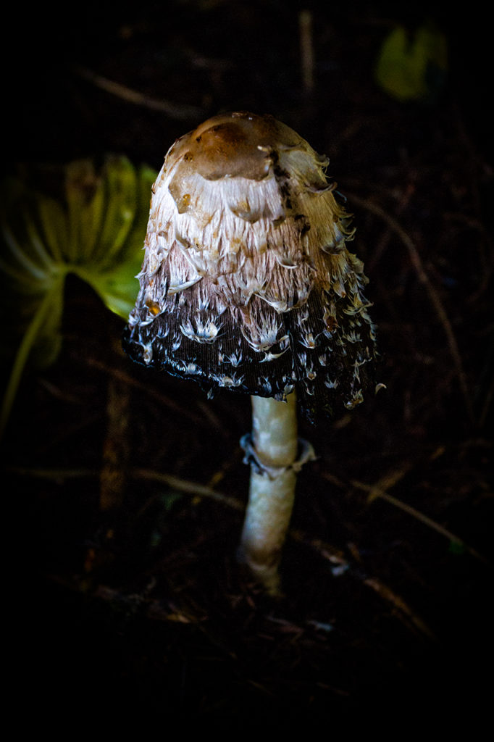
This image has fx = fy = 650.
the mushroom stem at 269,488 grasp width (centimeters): 1
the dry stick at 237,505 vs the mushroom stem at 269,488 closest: mushroom stem
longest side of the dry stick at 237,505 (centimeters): 14
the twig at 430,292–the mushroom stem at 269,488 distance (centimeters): 9
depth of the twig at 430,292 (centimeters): 22
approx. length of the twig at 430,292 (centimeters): 8
